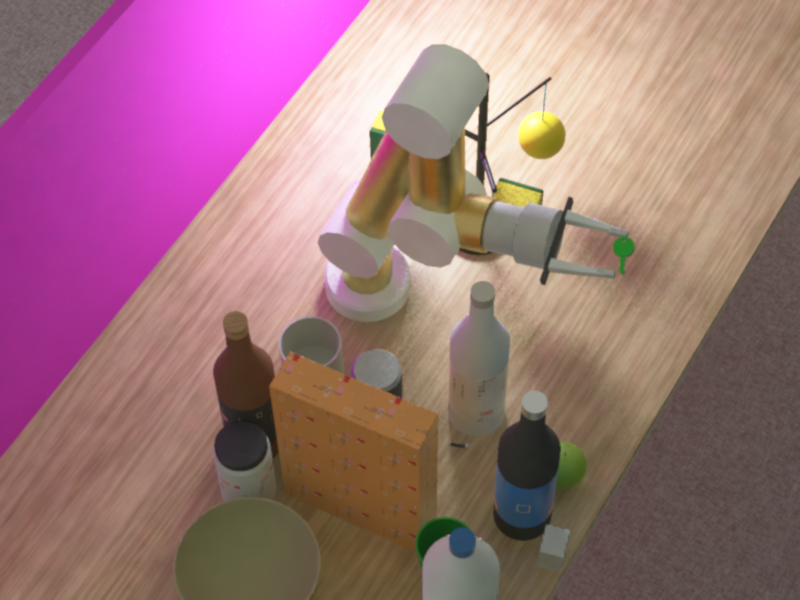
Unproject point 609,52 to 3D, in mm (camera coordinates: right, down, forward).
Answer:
(322, -380, 2723)

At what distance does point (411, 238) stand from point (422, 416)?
252 mm

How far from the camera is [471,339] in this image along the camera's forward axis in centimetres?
219.4

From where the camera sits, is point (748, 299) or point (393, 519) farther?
point (748, 299)

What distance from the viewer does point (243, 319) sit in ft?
6.951

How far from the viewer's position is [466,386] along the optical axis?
2.264 metres

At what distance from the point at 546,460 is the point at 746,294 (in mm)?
1250

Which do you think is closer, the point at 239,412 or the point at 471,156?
the point at 239,412

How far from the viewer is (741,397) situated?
315.4cm

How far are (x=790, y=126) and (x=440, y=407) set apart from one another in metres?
0.709

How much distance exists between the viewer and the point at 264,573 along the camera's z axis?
7.428ft

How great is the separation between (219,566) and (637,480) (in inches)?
40.44

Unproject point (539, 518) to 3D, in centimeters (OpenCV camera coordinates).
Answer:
(17.6, 27.6, 224.2)

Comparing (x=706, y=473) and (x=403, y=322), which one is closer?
(x=403, y=322)

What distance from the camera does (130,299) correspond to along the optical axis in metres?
2.492

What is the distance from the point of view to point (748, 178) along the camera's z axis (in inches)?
102.10

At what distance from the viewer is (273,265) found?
2.520 metres

